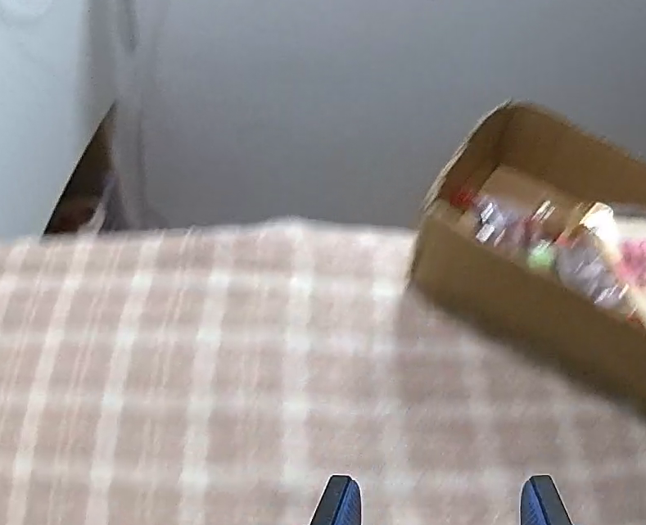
Q1. How far away does the pink checked cloth @ 124,405 sit from the point where this was shot?
A1. 23.6 cm

Q2. Of the two, the spot at pixel 232,104 and the spot at pixel 400,245, which one is farther back?
A2. The spot at pixel 232,104

Q3. Quick one: how much further out is the spot at pixel 403,48 than the spot at pixel 249,267?
A3. 34.0 cm

